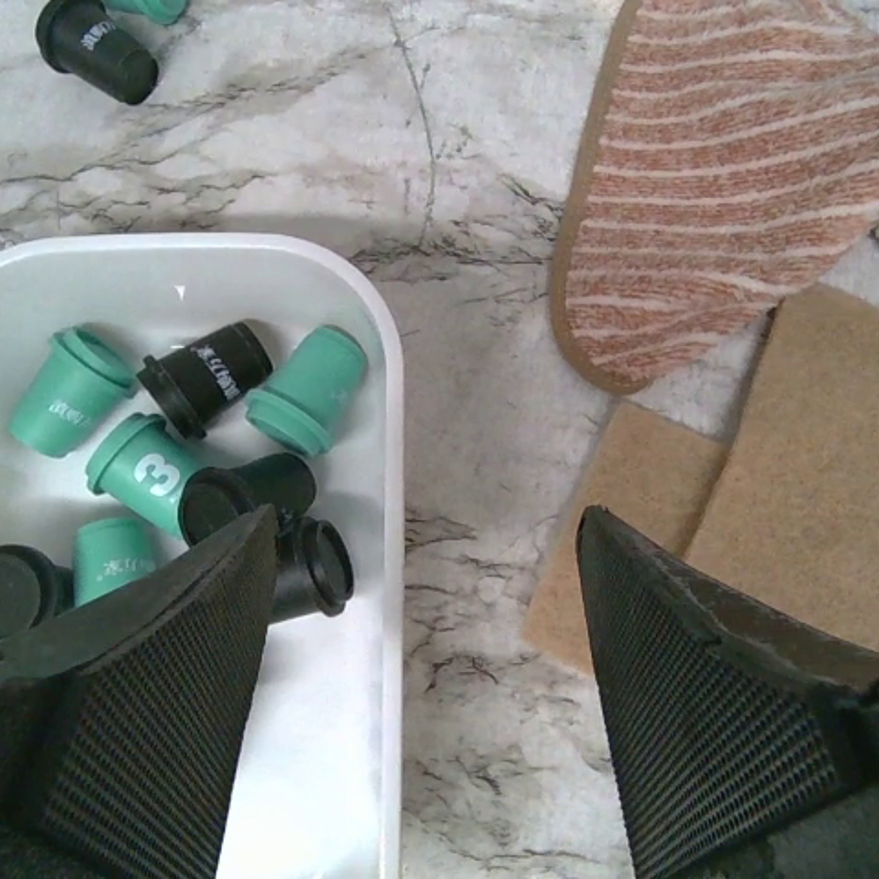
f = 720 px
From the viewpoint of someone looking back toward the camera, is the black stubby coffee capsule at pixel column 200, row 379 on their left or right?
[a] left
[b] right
b
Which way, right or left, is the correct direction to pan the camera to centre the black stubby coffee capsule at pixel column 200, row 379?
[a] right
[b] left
b
